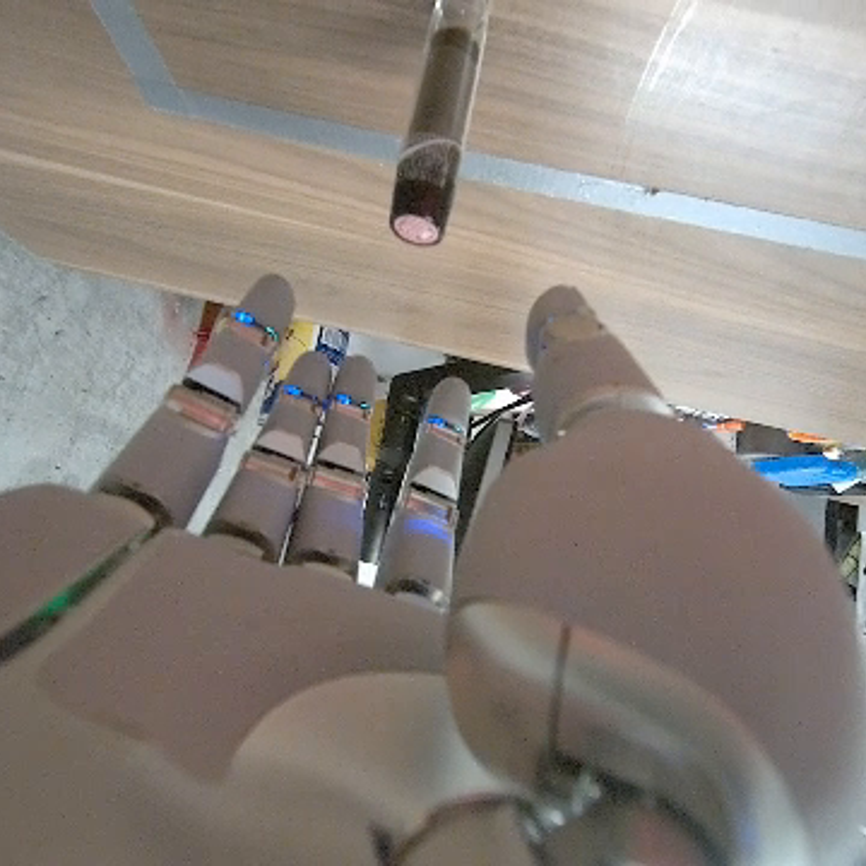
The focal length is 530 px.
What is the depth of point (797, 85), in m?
0.180
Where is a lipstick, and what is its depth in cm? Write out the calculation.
Location: (439, 121)
Edges: (411, 114), (468, 126)
Apparent size = sqrt((468 - 411)^2 + (126 - 114)^2) = 58 px
Real size ≈ 1.7 cm
Depth = focal length * real size / apparent size = 530 * 1.7 / 58 = 15.5 cm
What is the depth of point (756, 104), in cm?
18.9
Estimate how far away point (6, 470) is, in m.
0.513
